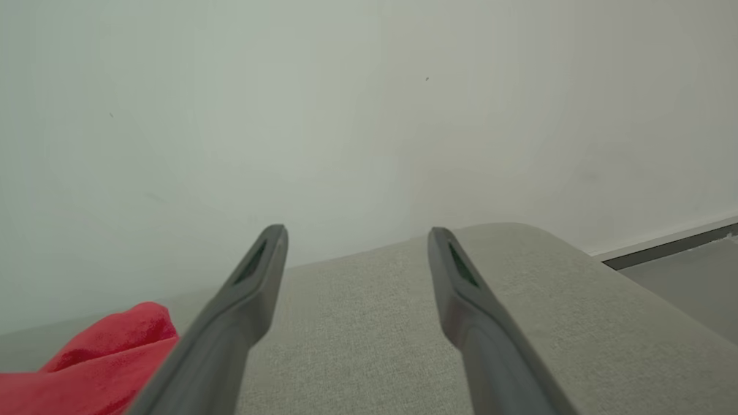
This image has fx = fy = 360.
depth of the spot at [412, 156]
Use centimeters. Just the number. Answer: 69.9
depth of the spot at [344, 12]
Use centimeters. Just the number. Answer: 61.0
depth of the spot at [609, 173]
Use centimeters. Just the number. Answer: 77.0
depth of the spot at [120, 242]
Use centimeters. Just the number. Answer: 67.0
